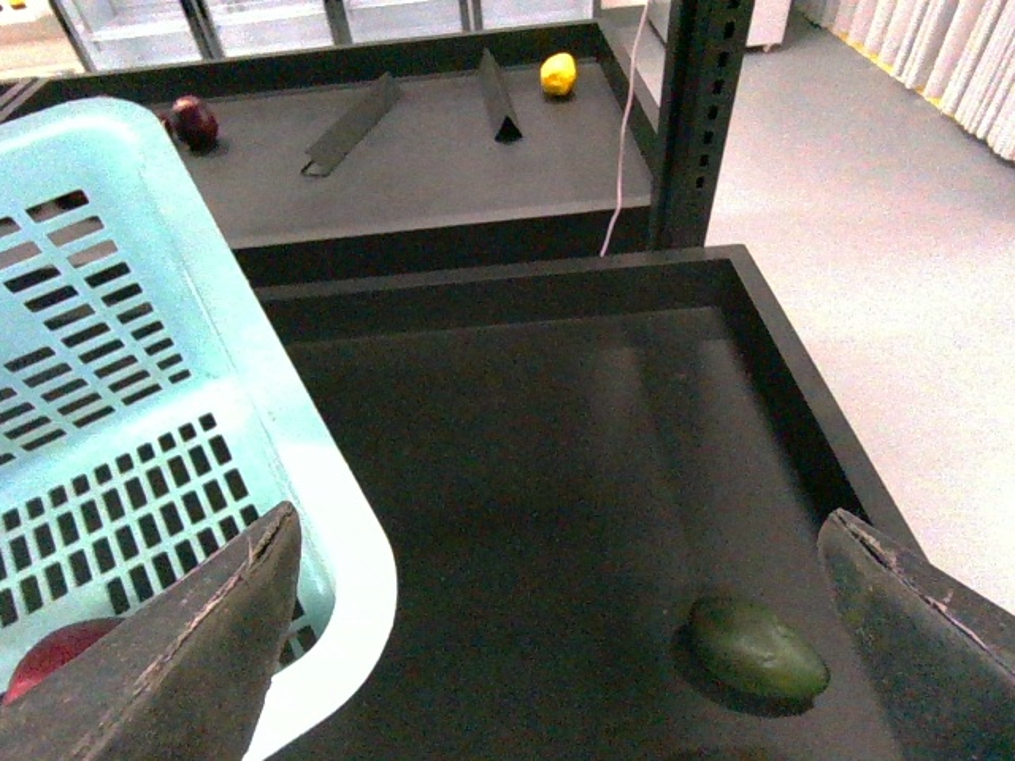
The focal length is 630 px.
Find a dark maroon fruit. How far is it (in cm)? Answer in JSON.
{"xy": [194, 121], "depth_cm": 112.6}
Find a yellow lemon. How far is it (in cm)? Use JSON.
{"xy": [557, 75], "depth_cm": 119.3}
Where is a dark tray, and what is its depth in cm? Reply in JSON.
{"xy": [524, 413], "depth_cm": 66.5}
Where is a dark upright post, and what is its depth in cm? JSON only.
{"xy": [697, 111], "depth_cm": 64.6}
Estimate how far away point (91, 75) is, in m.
1.273
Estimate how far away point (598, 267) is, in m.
0.729
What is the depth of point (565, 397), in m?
0.678
